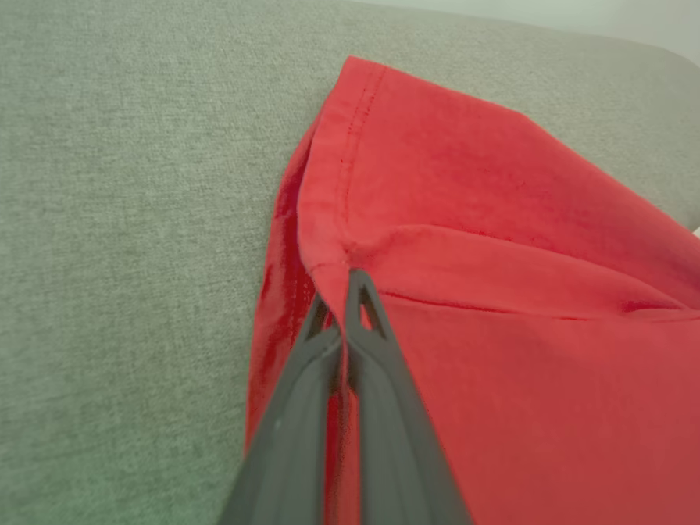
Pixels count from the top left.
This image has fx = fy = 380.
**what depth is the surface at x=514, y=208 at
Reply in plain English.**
17.8 cm or so.

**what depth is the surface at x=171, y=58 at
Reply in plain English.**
16.5 cm or so.

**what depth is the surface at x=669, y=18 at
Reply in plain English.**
58.7 cm or so.

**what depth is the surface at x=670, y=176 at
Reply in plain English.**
27.2 cm or so.

